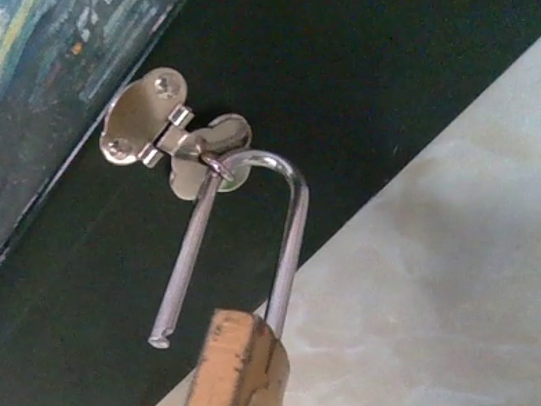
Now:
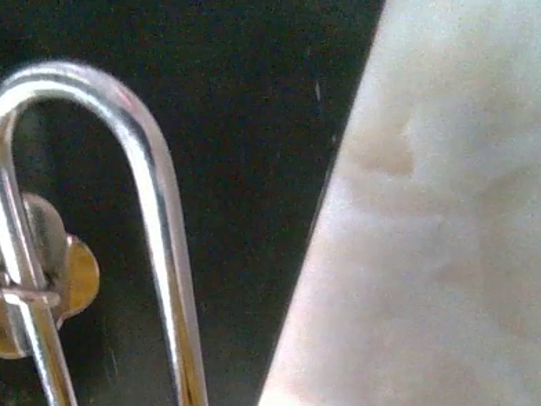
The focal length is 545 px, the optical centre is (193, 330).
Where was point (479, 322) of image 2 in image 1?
[390, 230]
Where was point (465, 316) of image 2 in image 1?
[383, 227]
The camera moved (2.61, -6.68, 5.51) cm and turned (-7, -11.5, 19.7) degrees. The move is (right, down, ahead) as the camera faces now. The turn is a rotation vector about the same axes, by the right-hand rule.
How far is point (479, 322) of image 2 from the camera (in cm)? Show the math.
Same point in image 1: (390, 230)
Lens distortion: small
Without the rotation = (390, 230) rotated by (7, 11.5, -19.7) degrees = (468, 57)
Parallax in y = 57 − 322 = -265 px
Pixels from centre = 57 − 330 = -273 px
Depth = (focal length × move down − pixels from centre × move ahead) ÷ parallax = (545 × (-6.68) − (-273) × 5.51) ÷ (-265) = (-3640.6 − (-1504.23)) ÷ (-265) = -2136.37 ÷ (-265) = 8.1 cm
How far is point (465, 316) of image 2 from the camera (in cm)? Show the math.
Same point in image 1: (383, 227)
Lens distortion: small
Without the rotation = (383, 227) rotated by (7, 11.5, -19.7) degrees = (459, 57)
Parallax in y = 57 − 316 = -259 px
Pixels from centre = 57 − 330 = -273 px
Depth = (focal length × move down − pixels from centre × move ahead) ÷ parallax = (545 × (-6.68) − (-273) × 5.51) ÷ (-259) = (-3640.6 − (-1504.23)) ÷ (-259) = -2136.37 ÷ (-259) = 8.2 cm
